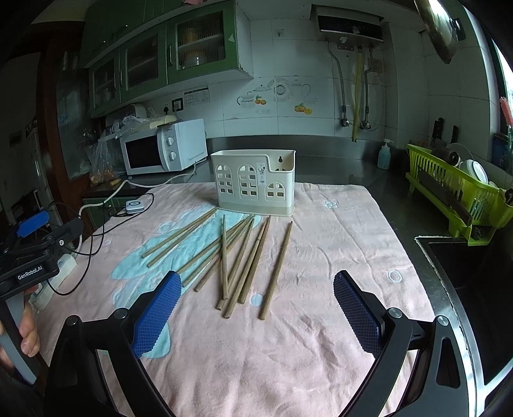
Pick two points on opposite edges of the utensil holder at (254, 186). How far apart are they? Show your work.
True size ≈ 19.5 cm
Edges: (214, 182), (295, 183)
Apparent size = √((295 - 214)² + (183 - 182)²) = 81 px
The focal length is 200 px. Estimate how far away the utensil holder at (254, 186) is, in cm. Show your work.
Distance from the camera = focal length · true size / apparent size = 200 · 19.5 / 81 = 48.1 cm
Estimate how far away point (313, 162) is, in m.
0.95
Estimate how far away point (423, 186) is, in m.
0.49
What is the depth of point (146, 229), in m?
0.44
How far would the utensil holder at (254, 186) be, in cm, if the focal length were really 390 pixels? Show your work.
Distance from the camera = focal length · true size / apparent size = 390 · 19.5 / 81 = 93.9 cm
